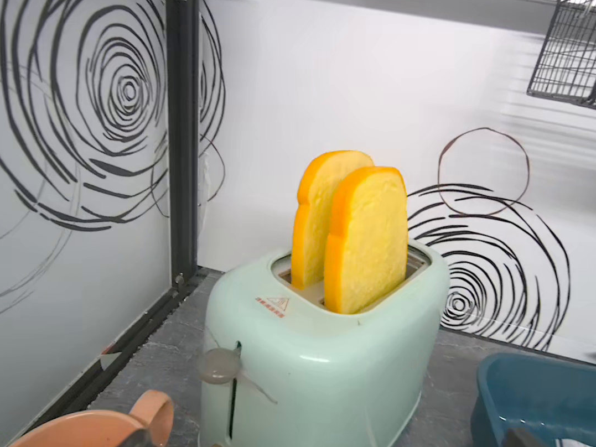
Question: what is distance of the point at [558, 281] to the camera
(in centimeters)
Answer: It's about 51 centimeters away.

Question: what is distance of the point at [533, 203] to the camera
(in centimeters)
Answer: It's about 48 centimeters away.

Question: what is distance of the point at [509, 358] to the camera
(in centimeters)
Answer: It's about 35 centimeters away.

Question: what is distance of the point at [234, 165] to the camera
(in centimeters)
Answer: It's about 58 centimeters away.

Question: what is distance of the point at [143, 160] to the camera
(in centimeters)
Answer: It's about 49 centimeters away.

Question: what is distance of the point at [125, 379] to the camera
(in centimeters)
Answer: It's about 39 centimeters away.

